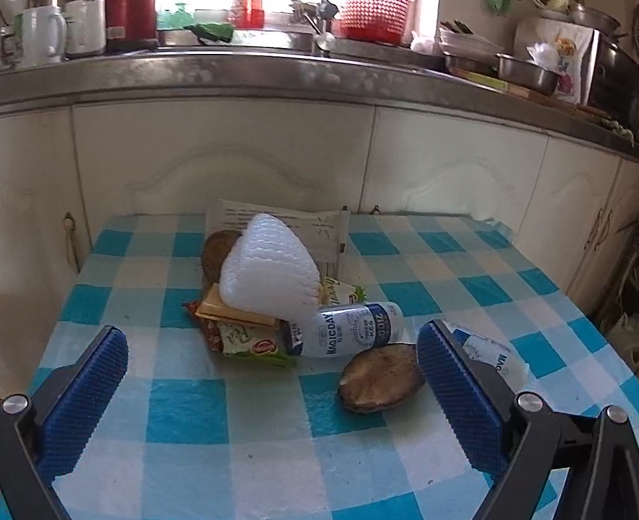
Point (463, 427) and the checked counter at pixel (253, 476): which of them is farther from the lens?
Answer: The farther one is the checked counter at pixel (253, 476).
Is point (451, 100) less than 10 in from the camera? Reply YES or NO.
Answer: NO
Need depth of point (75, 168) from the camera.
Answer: 378 mm, roughly.
